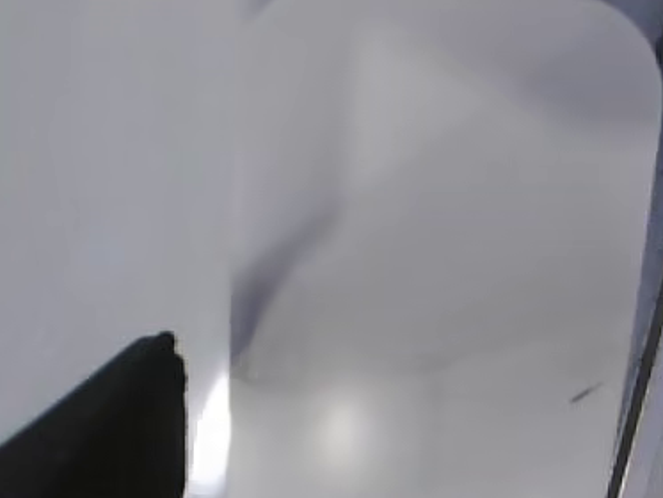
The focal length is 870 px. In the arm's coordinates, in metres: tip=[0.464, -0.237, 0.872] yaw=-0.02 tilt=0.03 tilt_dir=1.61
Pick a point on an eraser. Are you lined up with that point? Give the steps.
Eraser: at (439, 345)
Where the gripper would land: (423, 316)
Gap right in the picture ≈ 0.003 m
Gap up in the picture ≈ -0.005 m
Picture right, in the arm's axes = (cos(yaw), sin(yaw)) = (cos(-0.02), sin(-0.02)) = (1.000, -0.020)
Picture up, in the arm's axes = (-sin(yaw), cos(yaw)) = (0.020, 1.000)
Move = gap right × picture right + gap up × picture up = 0.003 × (1.000, -0.020) + (-0.005) × (0.020, 1.000) = (0.003, -0.005) m
Goal = tip + move = (0.464, -0.237) + (0.003, -0.005) = (0.467, -0.242) m
Length of the move = √(0.003² + (-0.005)²) = 0.006 m
Lined up (within 0.02 m)? 0.006 < 0.02, so yes
